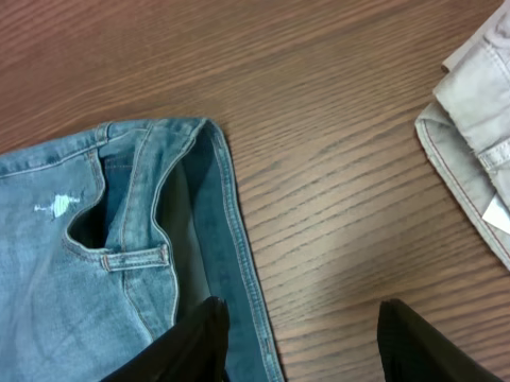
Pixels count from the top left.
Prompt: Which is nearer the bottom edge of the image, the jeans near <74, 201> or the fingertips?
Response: the fingertips

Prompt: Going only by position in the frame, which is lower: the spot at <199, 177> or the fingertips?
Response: the fingertips

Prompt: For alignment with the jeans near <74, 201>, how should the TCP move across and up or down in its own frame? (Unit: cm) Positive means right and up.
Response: (-19.4, -5.8)

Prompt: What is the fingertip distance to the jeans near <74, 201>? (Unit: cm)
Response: 27.6

